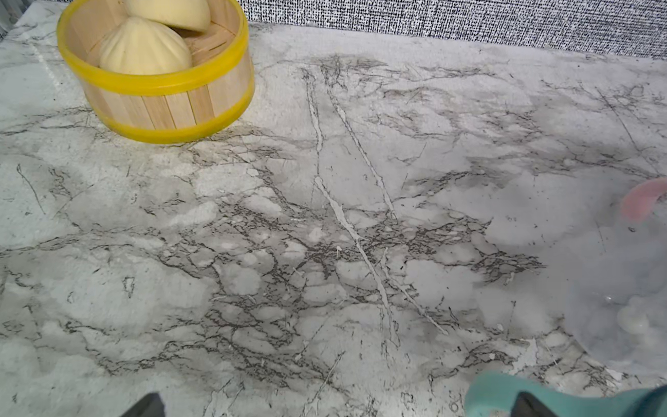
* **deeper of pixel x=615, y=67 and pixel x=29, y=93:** Pixel x=615, y=67
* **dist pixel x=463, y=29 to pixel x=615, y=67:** 204 millimeters
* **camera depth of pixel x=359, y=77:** 392 millimeters
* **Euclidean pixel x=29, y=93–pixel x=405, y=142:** 363 millimeters
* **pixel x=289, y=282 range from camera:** 257 millimeters
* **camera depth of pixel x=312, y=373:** 226 millimeters
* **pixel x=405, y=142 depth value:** 347 millimeters
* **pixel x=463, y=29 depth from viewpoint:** 479 millimeters
